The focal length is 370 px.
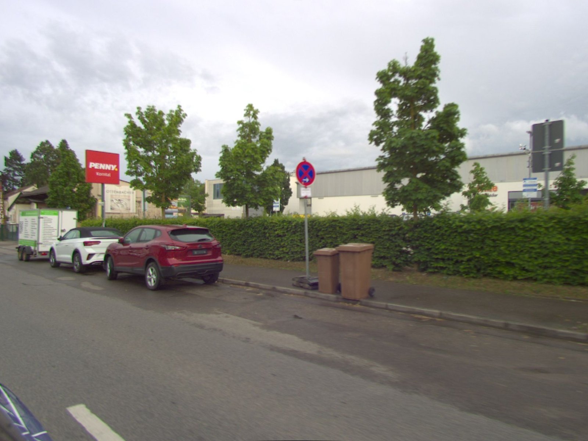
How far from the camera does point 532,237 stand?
7.67 m

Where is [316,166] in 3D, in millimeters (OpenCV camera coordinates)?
(527, -1256, 8715)

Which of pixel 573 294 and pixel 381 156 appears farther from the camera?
pixel 381 156

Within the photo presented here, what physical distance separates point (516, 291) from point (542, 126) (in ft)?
11.7

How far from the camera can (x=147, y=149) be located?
64.5 feet

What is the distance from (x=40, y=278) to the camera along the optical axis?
1110cm

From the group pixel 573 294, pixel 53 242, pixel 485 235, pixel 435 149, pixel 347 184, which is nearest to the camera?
pixel 573 294

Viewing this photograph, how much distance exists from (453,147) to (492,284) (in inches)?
128

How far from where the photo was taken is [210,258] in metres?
9.35

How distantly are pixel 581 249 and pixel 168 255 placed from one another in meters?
8.79

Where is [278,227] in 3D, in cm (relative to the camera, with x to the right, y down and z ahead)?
(-54, 25, 1275)

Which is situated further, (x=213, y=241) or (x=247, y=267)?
(x=247, y=267)

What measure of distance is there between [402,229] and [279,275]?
3648mm

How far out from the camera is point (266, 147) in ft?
46.3

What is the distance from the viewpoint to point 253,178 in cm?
1426

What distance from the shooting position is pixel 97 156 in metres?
23.8

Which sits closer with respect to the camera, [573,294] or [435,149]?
[573,294]

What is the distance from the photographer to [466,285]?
8.21 metres

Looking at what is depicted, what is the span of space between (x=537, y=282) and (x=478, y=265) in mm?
1209

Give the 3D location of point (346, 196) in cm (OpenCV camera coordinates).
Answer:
(763, -346, 5278)

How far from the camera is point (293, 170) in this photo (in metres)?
8.24

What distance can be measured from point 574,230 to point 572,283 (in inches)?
41.7

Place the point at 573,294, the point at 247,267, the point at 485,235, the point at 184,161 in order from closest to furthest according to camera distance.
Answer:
the point at 573,294, the point at 485,235, the point at 247,267, the point at 184,161
